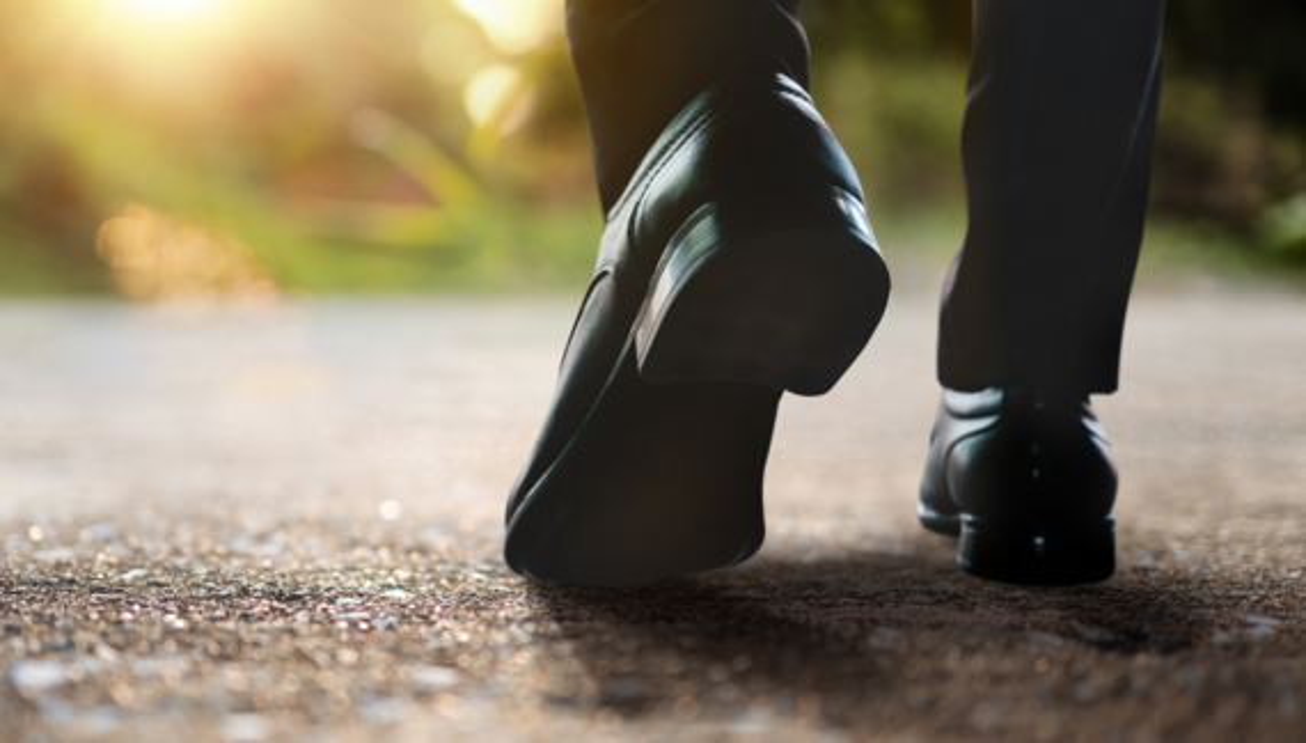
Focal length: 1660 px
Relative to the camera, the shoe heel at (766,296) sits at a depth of 0.540 m.
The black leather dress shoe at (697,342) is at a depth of 0.547 m.
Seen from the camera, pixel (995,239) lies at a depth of 0.628 m.
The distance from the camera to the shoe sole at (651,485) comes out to 0.588 m.
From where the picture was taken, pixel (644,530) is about 0.590 m away.
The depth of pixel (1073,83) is 0.618 m.
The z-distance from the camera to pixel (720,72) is 0.600 m.
